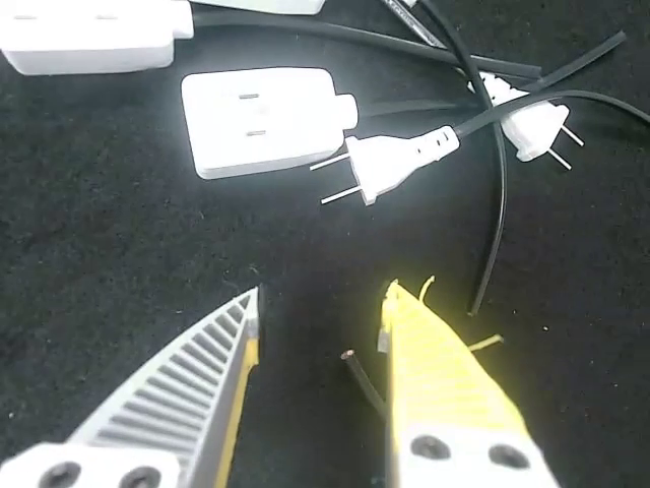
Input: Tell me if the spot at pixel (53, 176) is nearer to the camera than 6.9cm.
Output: No.
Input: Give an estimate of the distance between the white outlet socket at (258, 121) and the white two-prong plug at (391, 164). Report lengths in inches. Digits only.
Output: 1.9
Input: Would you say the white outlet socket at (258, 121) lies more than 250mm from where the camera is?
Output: No.
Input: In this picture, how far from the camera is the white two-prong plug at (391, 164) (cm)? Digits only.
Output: 16.0
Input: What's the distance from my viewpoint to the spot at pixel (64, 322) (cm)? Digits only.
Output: 15.0
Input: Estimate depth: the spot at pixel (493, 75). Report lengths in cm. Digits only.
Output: 17.4
